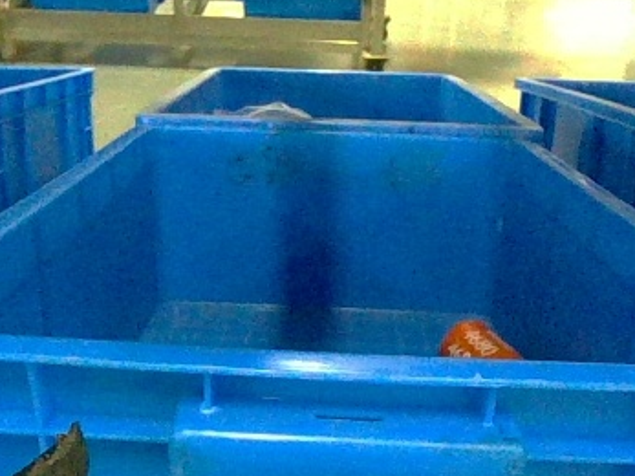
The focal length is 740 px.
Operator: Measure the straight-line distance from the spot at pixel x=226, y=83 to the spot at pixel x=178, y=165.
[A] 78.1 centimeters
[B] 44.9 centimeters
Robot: B
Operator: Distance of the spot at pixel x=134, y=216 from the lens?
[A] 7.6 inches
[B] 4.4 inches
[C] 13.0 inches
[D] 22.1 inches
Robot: D
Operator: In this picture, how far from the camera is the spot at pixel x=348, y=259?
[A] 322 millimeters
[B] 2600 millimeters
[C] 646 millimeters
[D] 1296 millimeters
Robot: C
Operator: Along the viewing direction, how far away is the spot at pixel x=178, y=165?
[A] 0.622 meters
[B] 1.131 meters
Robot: A
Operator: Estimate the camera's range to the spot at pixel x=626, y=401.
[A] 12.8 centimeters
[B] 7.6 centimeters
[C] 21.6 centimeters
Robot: C
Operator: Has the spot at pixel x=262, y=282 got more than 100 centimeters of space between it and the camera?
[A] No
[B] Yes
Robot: A
